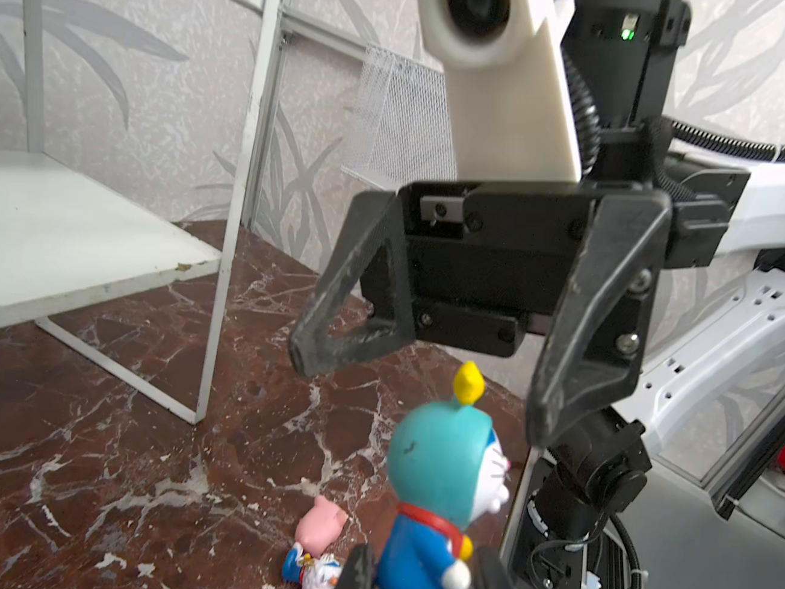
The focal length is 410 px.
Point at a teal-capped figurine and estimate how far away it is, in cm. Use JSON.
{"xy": [448, 464], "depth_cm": 8.6}
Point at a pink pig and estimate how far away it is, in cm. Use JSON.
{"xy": [319, 527], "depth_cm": 32.5}
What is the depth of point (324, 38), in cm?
72.0
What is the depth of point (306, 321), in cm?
12.9
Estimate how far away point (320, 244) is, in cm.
85.8
